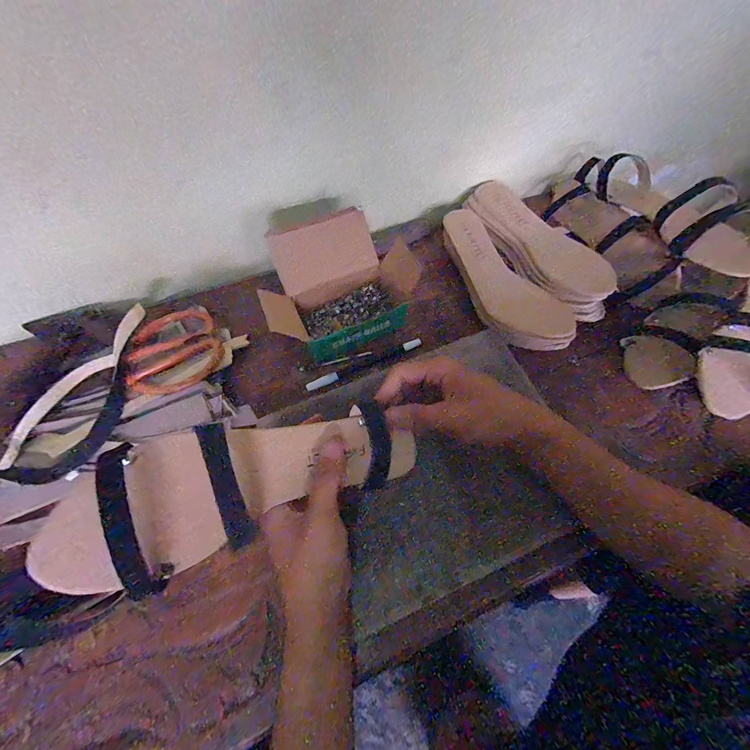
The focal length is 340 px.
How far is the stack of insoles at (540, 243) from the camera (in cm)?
44.1
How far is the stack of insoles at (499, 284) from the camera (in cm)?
43.1
